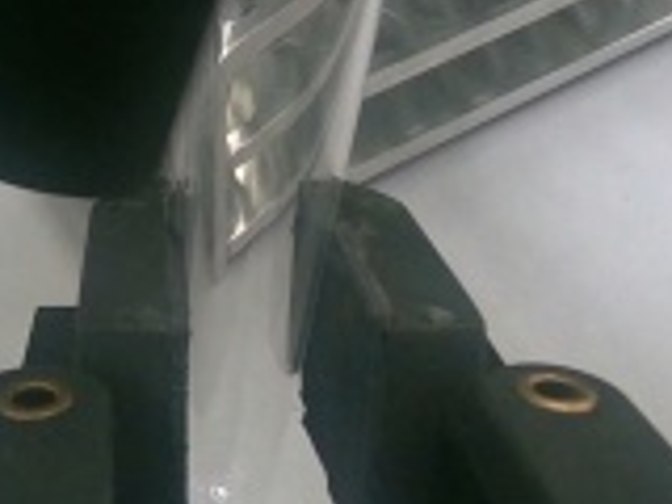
[request] How far does the camera sit from the spot at (65, 430)? A rough figure will do. Write numbers in words.
[reply] sixty-seven millimetres
[request] Taking the spot at (10, 396) as the closer one, how much farther is the spot at (65, 233)? A rough figure will do. Write numbers in words.
[reply] one hundred seventy-seven millimetres
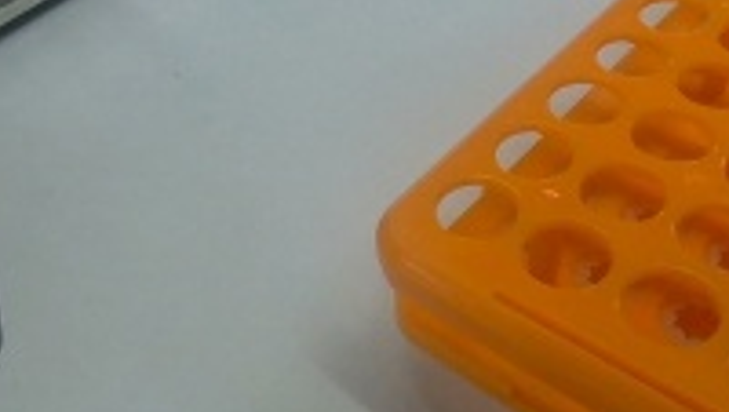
[request] How far does the camera sit from the spot at (107, 373)? A rough figure will do. Write numbers in words.
[reply] two hundred fourteen millimetres
[request] Taking the spot at (501, 224) as the closer one, how much farther is the spot at (191, 395)? A rough figure will do. Write numbers in words.
[reply] thirty millimetres
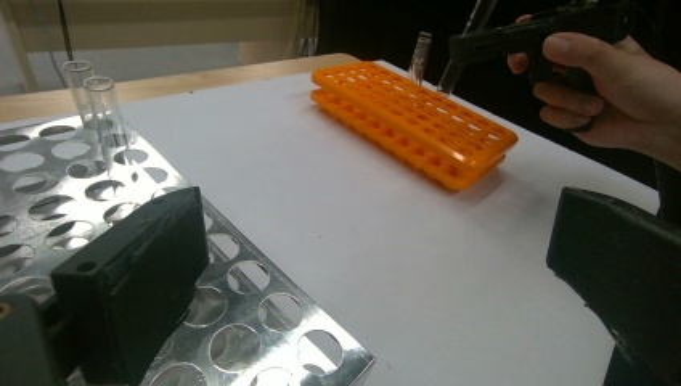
[request] How far does the camera sit from the spot at (399, 325)? A rough figure will do. Write numbers in words.
[reply] two hundred thirty-nine millimetres
[request] Taking the spot at (505, 168) as the closer one, how much farther is the spot at (387, 32)? A rough figure will do. Write numbers in words.
[reply] nine hundred forty-six millimetres
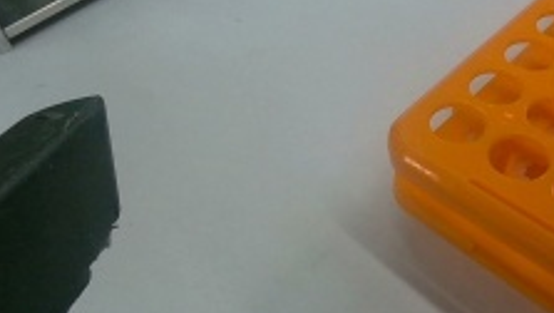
[request] How far does the camera sit from the spot at (204, 63)? A rough figure will do. Write numbers in words.
[reply] two hundred eighty-nine millimetres
